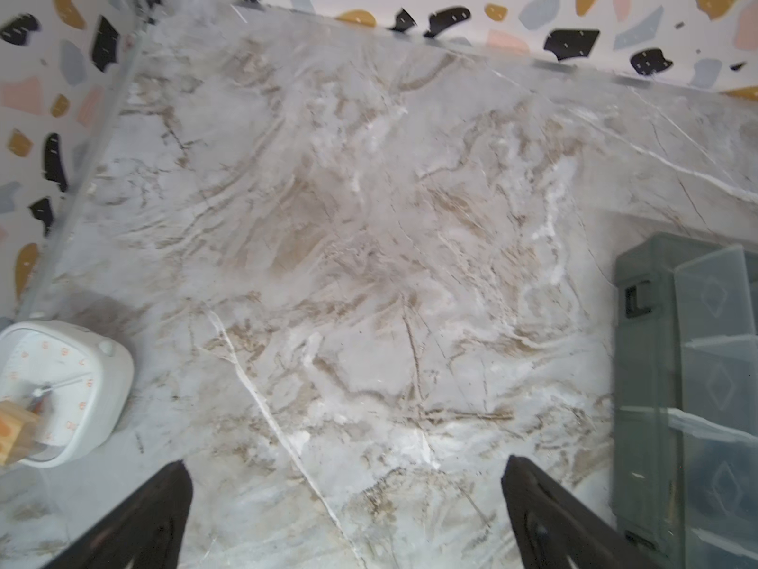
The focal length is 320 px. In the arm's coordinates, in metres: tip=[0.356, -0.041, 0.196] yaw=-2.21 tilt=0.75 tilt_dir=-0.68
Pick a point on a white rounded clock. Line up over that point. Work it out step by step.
White rounded clock: pixel (49, 360)
Going straight down, the gripper lands at: (337, 428)
Error right in the picture ~ -0.224 m
Error up in the picture ~ 0.052 m
Picture right, in the arm's axes = (cos(yaw), sin(yaw)) = (cos(-2.21), sin(-2.21)) = (-0.597, -0.803)
Picture up, in the arm's axes = (-sin(yaw), cos(yaw)) = (0.803, -0.597)
Move = error right * picture right + error up * picture up = -0.224 * (-0.597, -0.803) + 0.052 * (0.803, -0.597) = (0.175, 0.149) m
Goal = tip + move = (0.356, -0.041) + (0.175, 0.149) = (0.531, 0.108) m
Distance to move = sqrt(0.175**2 + 0.149**2) = 0.230 m
Lined up to begin with (within 0.02 m)? 0.230 >= 0.02, so no
